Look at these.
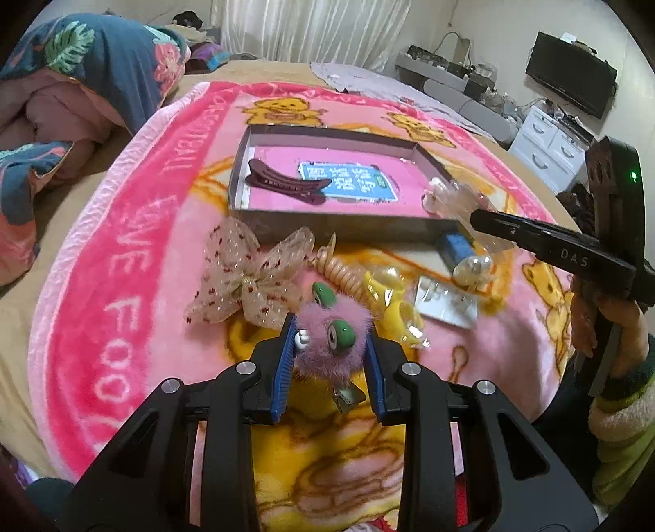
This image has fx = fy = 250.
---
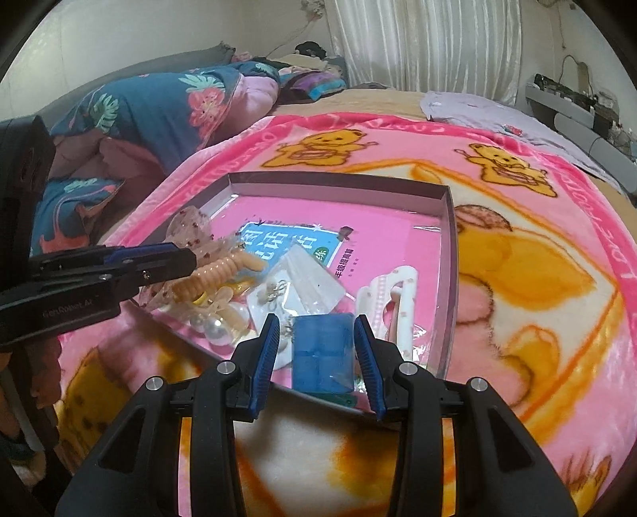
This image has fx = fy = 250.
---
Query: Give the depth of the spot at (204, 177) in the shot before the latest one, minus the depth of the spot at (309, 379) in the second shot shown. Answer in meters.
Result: 0.177m.
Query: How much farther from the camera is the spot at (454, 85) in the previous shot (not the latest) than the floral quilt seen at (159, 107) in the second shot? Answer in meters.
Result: 1.378m.
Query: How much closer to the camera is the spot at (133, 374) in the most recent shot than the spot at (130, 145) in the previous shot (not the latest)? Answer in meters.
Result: 0.136m.
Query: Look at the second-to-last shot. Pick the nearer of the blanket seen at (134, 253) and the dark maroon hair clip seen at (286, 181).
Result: The blanket.
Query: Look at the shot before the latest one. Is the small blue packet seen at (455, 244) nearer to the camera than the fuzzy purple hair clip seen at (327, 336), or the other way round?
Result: The fuzzy purple hair clip.
